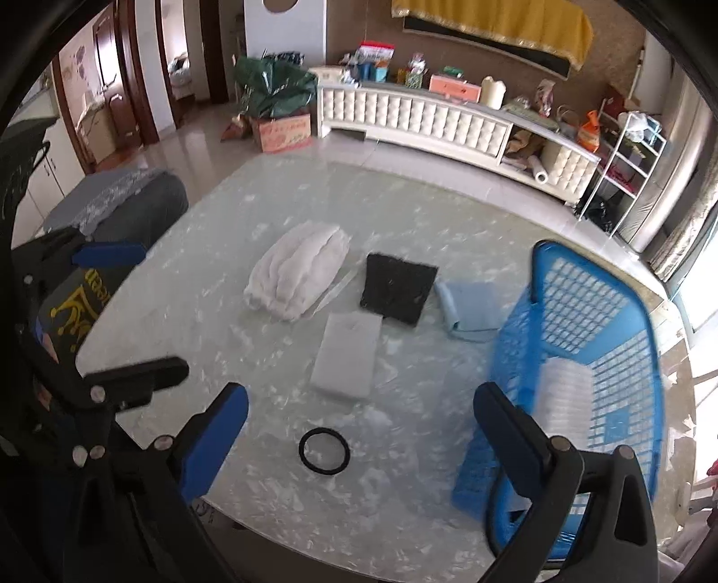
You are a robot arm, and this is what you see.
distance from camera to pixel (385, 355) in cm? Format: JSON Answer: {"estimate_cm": 28.2}
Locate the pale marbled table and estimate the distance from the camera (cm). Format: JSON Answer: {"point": [189, 287], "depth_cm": 31.9}
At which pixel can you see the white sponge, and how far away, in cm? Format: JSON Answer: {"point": [348, 359], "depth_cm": 26.3}
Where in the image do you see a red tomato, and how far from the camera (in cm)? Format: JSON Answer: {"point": null, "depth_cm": null}
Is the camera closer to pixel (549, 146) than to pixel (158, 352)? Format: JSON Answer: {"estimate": false}
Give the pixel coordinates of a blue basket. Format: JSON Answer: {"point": [597, 341]}
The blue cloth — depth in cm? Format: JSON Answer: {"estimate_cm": 30.9}
